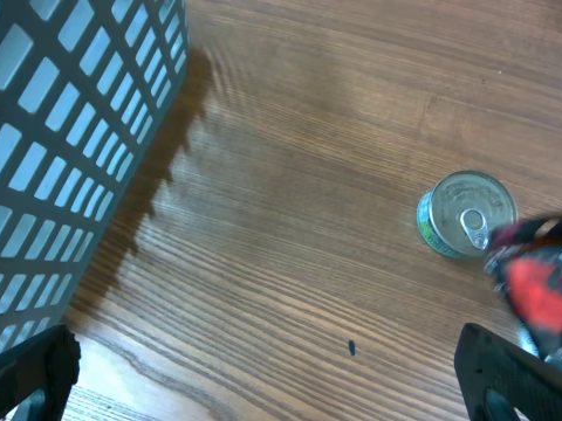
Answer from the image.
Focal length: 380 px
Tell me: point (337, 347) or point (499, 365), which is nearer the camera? point (499, 365)
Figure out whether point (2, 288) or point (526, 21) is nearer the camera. point (2, 288)
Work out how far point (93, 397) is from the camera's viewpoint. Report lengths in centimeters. approximately 32.0 cm
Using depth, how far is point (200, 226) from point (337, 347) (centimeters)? approximately 16.4 cm
